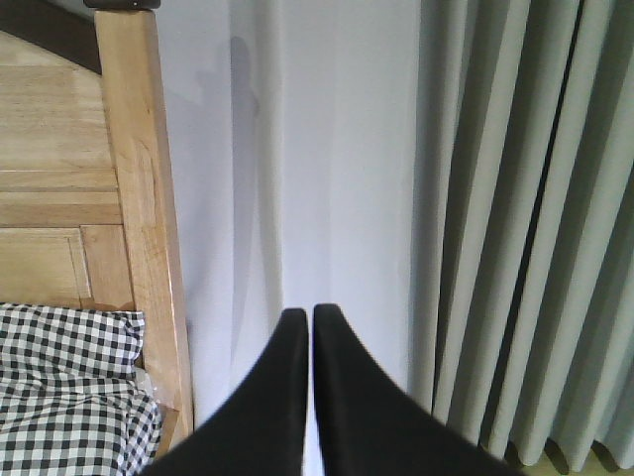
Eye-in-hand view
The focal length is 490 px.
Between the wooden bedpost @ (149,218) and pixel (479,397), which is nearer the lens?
Between the wooden bedpost @ (149,218) and pixel (479,397), the nearer to the camera turns out to be the wooden bedpost @ (149,218).
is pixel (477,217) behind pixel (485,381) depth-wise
No.
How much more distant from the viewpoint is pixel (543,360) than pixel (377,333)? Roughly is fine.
The range offset of pixel (543,360) beyond pixel (377,333) is 197 mm.
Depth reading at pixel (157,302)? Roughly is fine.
The estimated depth of pixel (157,302) from the camera is 759 mm.
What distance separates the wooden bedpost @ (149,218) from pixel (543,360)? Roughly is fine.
The actual distance between the wooden bedpost @ (149,218) and pixel (543,360) is close to 888 mm.
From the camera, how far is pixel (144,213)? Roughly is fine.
The camera is separated from pixel (144,213) by 708 mm.
